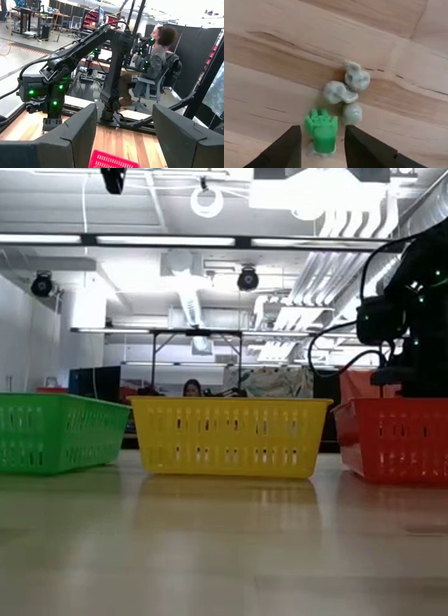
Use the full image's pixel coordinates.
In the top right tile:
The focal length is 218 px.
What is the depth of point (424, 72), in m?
0.129
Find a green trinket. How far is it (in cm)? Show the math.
Pixel: (320, 125)
Endpoints: (305, 129), (337, 132)
Apparent size = √((337 - 305)² + (132 - 129)²) = 32 px
Real size ≈ 1.8 cm
Depth = focal length · real size / apparent size = 218 · 1.8 / 32 = 12.3 cm
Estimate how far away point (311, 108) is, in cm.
13.5
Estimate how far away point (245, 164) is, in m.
0.146
